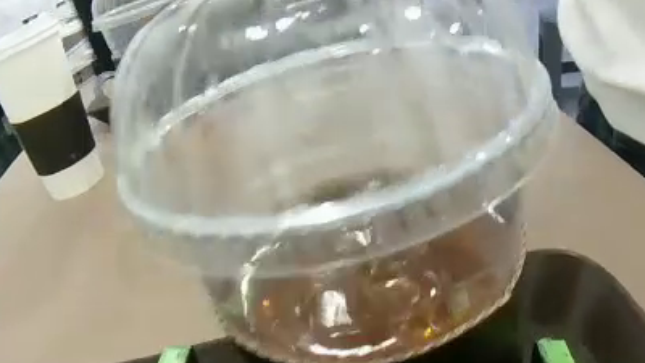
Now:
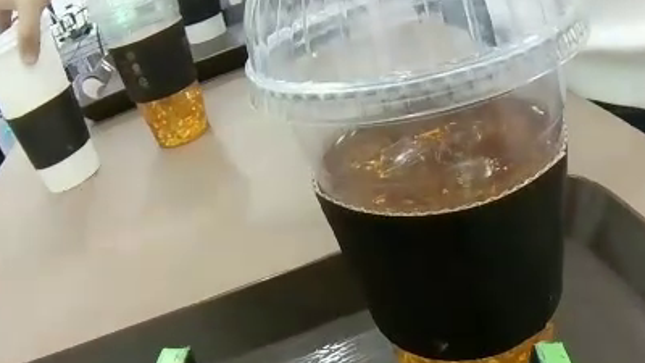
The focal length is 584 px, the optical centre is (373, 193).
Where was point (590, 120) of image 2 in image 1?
[611, 177]
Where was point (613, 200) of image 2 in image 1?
[614, 290]
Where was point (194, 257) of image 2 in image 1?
[170, 293]
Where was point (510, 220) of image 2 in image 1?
out of view
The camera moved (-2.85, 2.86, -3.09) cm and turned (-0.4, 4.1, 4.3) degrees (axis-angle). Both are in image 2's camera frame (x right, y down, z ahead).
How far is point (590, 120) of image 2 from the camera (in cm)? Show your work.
Same point in image 1: (611, 177)
Lens distortion: too large to triangulate
Depth ≈ 38.6 cm
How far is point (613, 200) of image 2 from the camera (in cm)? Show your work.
Same point in image 1: (614, 290)
Lens distortion: too large to triangulate
Depth ≈ 26.5 cm
